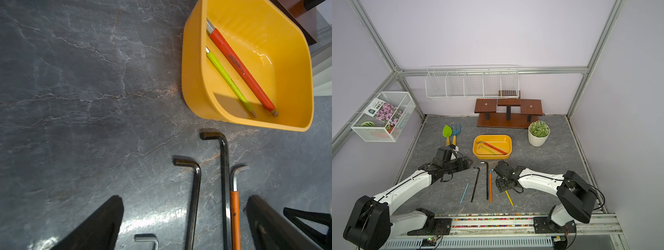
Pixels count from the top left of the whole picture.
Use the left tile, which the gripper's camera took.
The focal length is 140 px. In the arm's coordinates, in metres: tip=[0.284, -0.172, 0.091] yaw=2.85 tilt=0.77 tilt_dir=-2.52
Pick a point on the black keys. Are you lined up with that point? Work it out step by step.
Black keys: pixel (195, 194)
Spot straight below the gripper: (147, 177)
Gap right in the picture ≈ 0.061 m
Gap up in the picture ≈ -0.026 m
Picture right, in the arm's axes = (cos(yaw), sin(yaw)) = (cos(2.85), sin(2.85)) = (-0.958, 0.287)
Picture up, in the arm's axes = (-sin(yaw), cos(yaw)) = (-0.287, -0.958)
Move = gap right · picture right + gap up · picture up = 0.061 · (-0.958, 0.287) + (-0.026) · (-0.287, -0.958) = (-0.051, 0.042) m
Target = tip + move = (0.284, -0.172) + (-0.051, 0.042) = (0.233, -0.130) m
Distance to move = √((-0.051)² + 0.042²) = 0.066 m
Lined up (within 0.02 m)? 0.066 ≥ 0.02, so no
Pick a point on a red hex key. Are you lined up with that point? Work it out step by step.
Red hex key: pixel (240, 67)
Spot straight below the gripper: (147, 177)
Gap right in the picture ≈ 0.145 m
Gap up in the picture ≈ 0.152 m
Picture right, in the arm's axes = (cos(yaw), sin(yaw)) = (cos(2.85), sin(2.85)) = (-0.958, 0.287)
Picture up, in the arm's axes = (-sin(yaw), cos(yaw)) = (-0.287, -0.958)
Move = gap right · picture right + gap up · picture up = 0.145 · (-0.958, 0.287) + 0.152 · (-0.287, -0.958) = (-0.183, -0.104) m
Target = tip + move = (0.284, -0.172) + (-0.183, -0.104) = (0.101, -0.276) m
Distance to move = √((-0.183)² + (-0.104)²) = 0.210 m
Lined up (within 0.02 m)? 0.210 ≥ 0.02, so no
